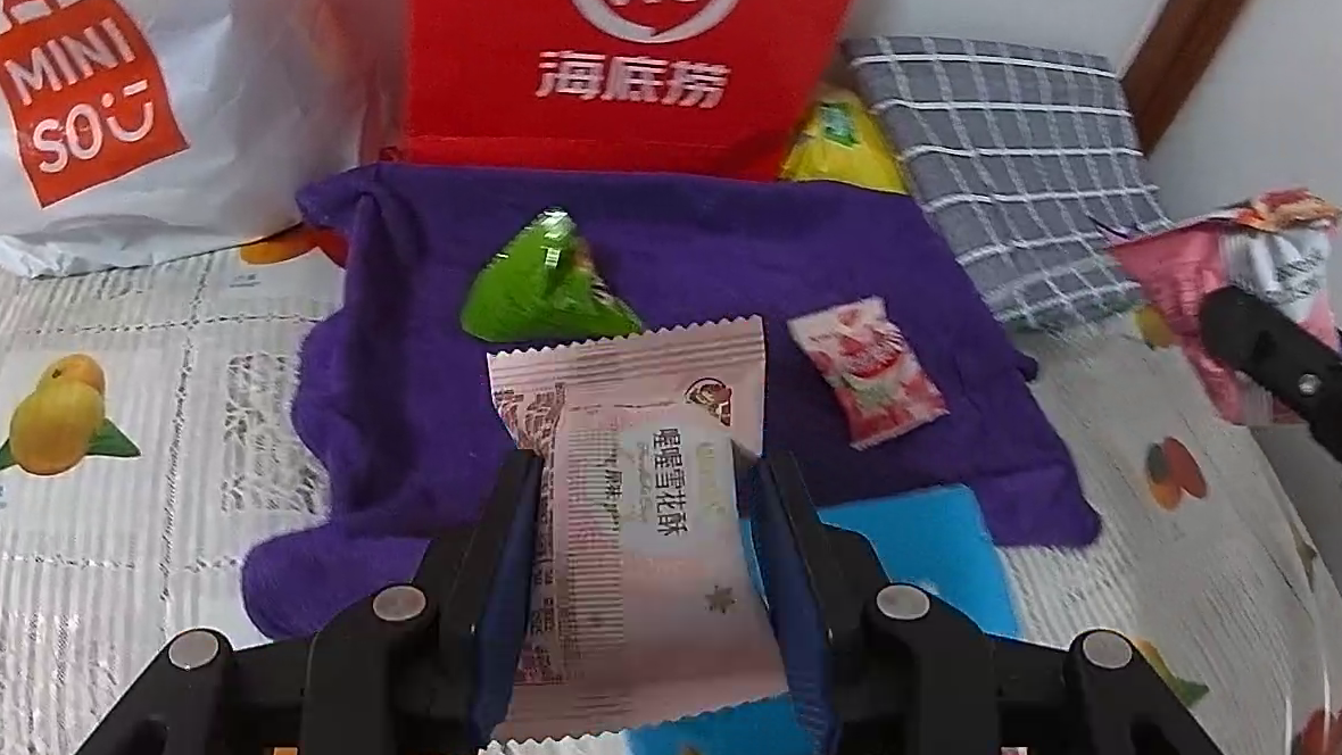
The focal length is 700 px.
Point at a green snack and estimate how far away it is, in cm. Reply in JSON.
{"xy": [536, 290], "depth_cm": 29.4}
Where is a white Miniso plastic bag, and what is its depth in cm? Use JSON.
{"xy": [125, 110], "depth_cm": 23.2}
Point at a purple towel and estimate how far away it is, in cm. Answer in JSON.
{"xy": [404, 429], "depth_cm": 27.2}
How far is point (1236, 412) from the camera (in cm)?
13.9
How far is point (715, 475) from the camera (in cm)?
11.6
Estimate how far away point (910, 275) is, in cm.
39.8
